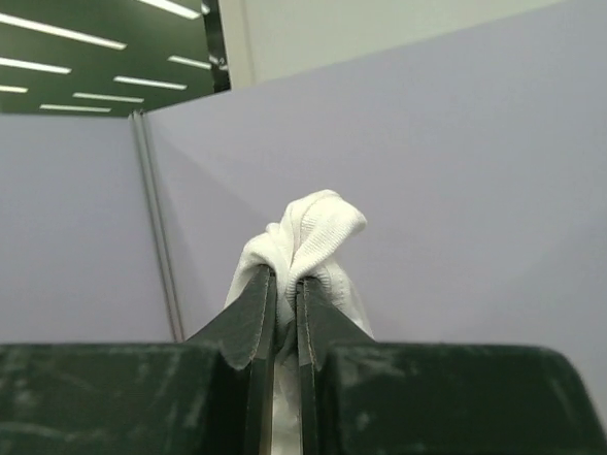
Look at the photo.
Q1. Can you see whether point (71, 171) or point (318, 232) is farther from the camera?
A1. Point (71, 171)

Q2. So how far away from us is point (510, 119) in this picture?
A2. 0.59 m

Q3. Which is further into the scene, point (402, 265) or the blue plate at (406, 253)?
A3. This photo doesn't show any blue plate.

